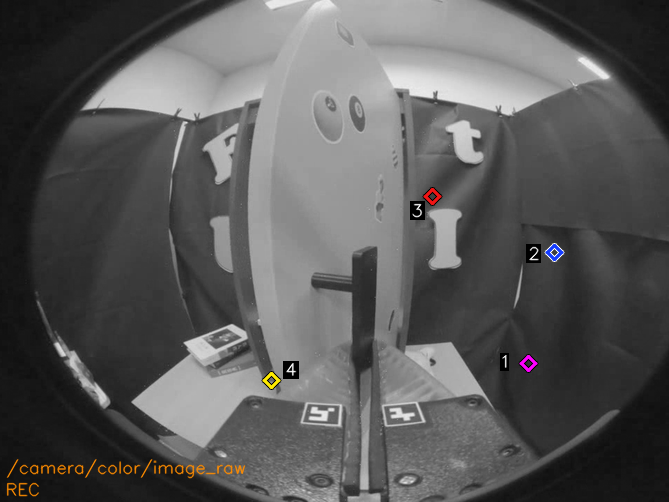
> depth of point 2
Around 65.0cm.
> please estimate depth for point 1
Around 69.5cm.
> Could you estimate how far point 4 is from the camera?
Around 53.7cm.
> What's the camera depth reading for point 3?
Around 95.6cm.
